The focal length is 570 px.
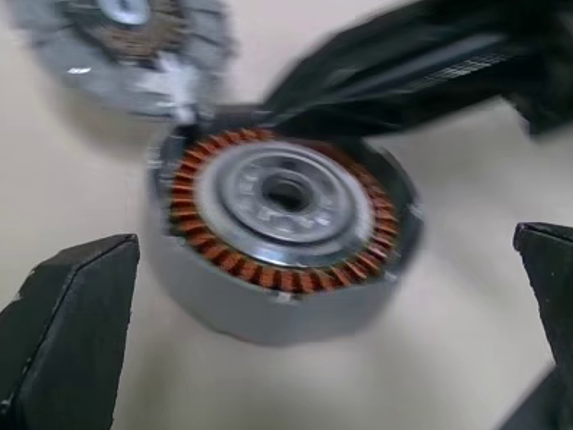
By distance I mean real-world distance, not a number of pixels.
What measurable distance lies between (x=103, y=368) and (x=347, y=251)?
3.95 inches

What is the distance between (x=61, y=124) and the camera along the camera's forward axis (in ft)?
0.677

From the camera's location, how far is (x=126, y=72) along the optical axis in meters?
0.182

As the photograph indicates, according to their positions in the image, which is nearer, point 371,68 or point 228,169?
point 371,68

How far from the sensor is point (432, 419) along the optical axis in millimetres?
165

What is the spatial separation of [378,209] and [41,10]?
4.84 inches

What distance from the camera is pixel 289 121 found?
0.148 m

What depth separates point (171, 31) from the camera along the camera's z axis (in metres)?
0.201

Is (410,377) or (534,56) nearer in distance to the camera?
(534,56)

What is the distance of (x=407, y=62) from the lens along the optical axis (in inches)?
5.45

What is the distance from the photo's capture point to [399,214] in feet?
0.613

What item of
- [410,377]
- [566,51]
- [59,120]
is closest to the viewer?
[566,51]

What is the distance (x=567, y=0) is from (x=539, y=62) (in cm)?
1.8

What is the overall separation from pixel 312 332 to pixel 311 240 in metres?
0.027

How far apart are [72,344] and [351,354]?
114mm

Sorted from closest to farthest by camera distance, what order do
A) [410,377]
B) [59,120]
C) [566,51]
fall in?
[566,51] < [410,377] < [59,120]

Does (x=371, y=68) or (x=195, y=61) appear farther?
(x=195, y=61)

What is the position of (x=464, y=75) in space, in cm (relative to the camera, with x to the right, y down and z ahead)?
(4.3, -3.4, 13.8)

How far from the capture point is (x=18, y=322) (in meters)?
0.067

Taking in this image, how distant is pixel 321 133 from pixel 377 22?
0.033 meters

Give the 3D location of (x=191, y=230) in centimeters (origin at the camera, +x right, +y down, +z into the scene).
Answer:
(-2.7, 0.4, 16.4)

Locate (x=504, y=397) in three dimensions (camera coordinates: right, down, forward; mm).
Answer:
(66, 55, 177)

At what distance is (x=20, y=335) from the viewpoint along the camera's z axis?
65 mm
